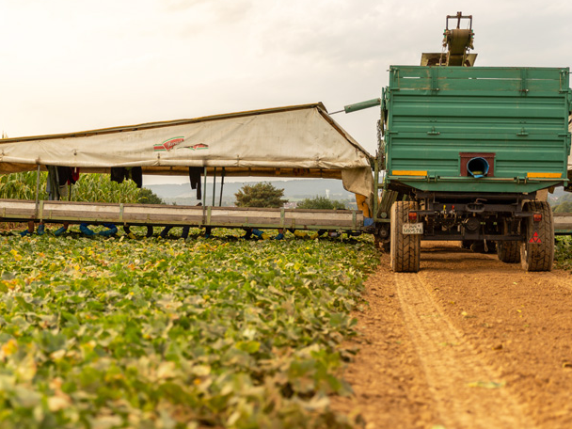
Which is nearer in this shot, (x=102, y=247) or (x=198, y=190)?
(x=102, y=247)

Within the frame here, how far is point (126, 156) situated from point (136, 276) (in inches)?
451

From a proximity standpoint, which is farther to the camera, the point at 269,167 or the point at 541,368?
the point at 269,167

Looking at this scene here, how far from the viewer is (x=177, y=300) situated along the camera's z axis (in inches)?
224

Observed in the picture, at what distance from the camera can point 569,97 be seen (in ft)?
36.9

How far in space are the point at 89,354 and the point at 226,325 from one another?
1.32 metres

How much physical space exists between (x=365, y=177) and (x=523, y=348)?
1250 centimetres

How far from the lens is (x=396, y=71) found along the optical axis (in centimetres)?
1126

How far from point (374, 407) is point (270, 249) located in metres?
9.29

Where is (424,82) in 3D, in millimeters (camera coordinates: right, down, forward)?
(2558, -2436, 11257)

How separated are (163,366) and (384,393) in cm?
162

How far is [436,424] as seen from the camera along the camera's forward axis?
366 centimetres

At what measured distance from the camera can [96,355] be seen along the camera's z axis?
375 cm

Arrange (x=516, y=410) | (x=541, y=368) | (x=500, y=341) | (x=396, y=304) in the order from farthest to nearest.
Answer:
(x=396, y=304) > (x=500, y=341) > (x=541, y=368) > (x=516, y=410)

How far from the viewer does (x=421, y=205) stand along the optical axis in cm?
1255

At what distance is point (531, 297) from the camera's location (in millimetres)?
8492

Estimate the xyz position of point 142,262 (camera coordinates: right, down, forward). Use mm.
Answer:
(-2441, 809, 10304)

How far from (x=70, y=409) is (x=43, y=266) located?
292 inches

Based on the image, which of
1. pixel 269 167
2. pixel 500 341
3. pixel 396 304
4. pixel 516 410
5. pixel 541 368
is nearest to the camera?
pixel 516 410

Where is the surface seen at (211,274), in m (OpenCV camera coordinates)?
(-0.99, 0.79, 7.99)

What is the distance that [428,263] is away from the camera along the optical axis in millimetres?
13584

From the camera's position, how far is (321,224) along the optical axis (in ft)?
57.5
